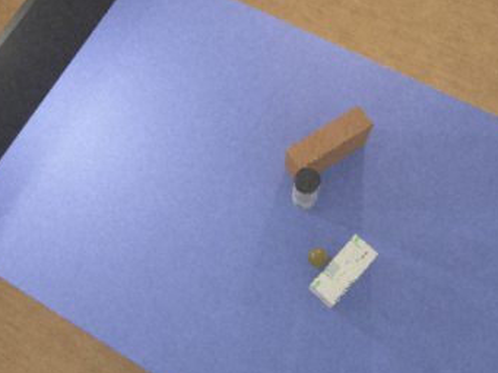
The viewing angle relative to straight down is 18°.
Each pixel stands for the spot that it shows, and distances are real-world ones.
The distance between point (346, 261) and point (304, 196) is 15cm.
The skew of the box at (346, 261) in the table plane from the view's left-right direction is 47°.
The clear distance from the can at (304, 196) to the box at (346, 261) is 11cm.
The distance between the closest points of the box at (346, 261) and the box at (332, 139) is 17cm.
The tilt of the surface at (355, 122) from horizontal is 1°.
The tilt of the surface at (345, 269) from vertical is 90°.
